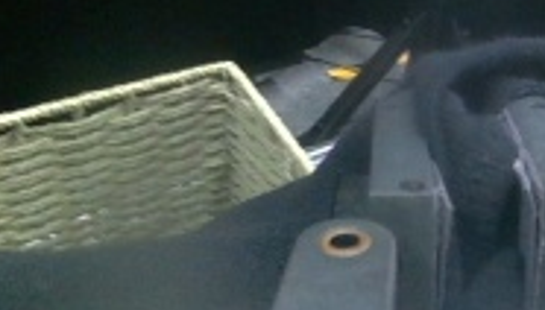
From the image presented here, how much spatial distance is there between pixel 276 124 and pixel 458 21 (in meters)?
1.13

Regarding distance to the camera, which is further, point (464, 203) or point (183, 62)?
point (183, 62)

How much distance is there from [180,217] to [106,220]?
45 mm

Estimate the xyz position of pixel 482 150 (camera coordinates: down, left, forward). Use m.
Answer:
(0.000, -0.030, 0.089)

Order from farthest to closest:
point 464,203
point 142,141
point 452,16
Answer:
point 452,16
point 142,141
point 464,203

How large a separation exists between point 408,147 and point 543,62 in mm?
38

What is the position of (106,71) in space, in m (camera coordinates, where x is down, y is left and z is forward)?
(-0.170, 0.321, 1.352)

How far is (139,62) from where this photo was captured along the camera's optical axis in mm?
1381

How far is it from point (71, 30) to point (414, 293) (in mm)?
1261

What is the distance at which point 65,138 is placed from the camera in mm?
355

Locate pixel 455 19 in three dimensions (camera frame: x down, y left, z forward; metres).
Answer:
(-0.301, -0.403, 1.349)

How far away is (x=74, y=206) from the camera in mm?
380

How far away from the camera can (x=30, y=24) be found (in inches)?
47.46

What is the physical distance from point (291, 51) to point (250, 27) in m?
0.15

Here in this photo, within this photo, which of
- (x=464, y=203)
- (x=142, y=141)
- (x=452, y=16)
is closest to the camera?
(x=464, y=203)

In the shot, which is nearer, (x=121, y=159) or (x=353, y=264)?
(x=353, y=264)

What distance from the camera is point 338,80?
1.63 m

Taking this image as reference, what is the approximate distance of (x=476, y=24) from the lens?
4.338ft

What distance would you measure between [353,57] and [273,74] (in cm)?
20.9

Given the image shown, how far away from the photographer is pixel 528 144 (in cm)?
8.4

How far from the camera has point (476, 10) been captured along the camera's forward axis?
51.46 inches

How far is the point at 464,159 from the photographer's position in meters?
0.09
